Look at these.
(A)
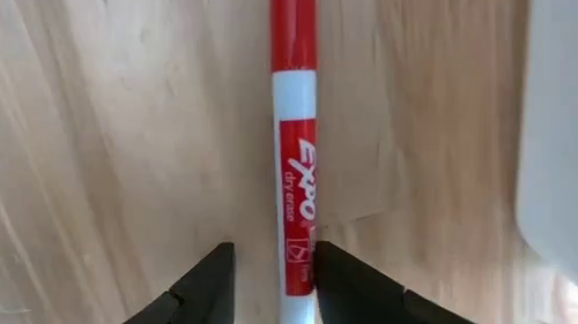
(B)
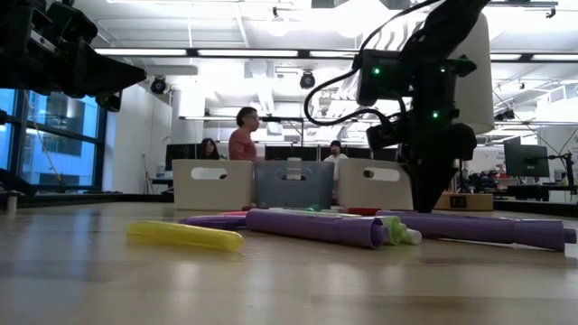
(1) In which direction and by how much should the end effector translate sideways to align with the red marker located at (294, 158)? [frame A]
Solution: right by 0.2cm
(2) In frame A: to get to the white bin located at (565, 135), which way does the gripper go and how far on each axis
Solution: right by 6.5cm; up by 3.8cm; back by 1.0cm
